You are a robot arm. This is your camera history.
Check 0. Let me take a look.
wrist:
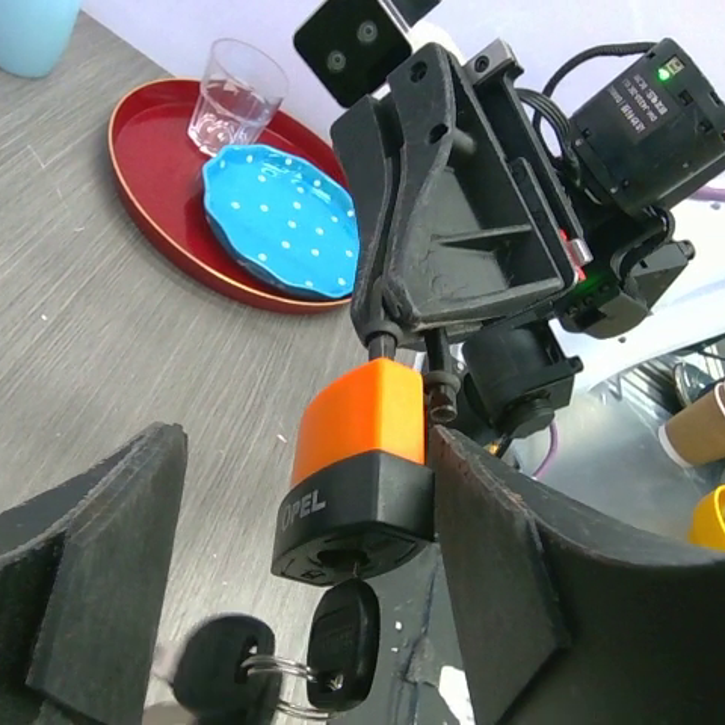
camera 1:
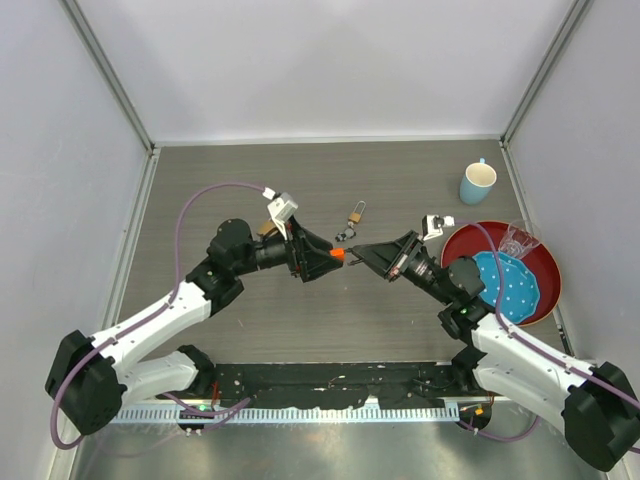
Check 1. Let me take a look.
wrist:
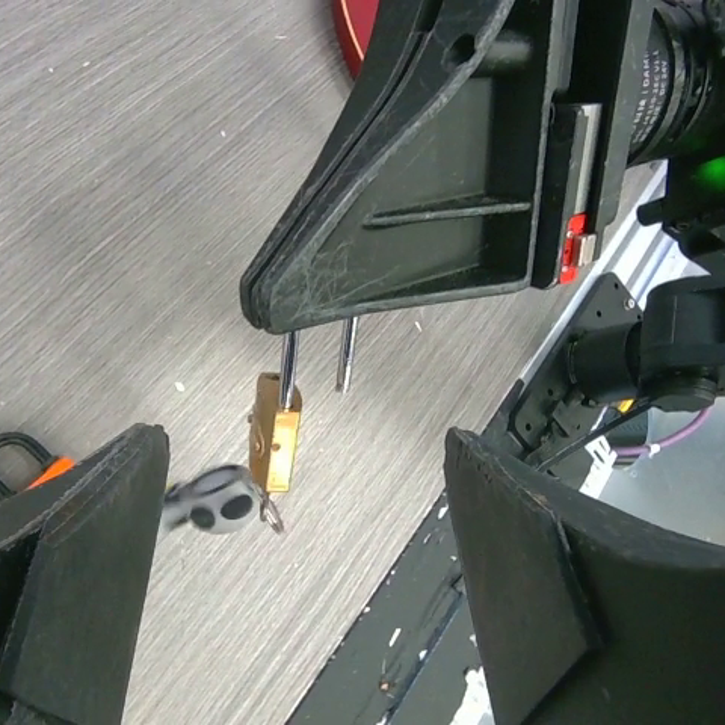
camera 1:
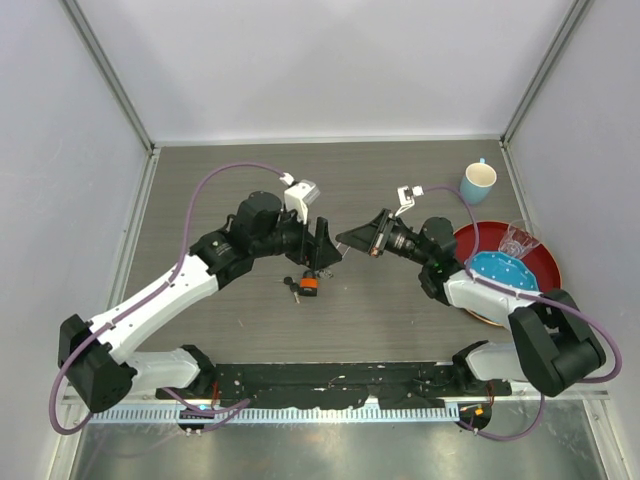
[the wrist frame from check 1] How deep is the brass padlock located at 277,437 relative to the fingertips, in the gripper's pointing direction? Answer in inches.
0.4 inches.
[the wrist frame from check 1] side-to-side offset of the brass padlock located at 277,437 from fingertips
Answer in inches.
Left by 0.3 inches.
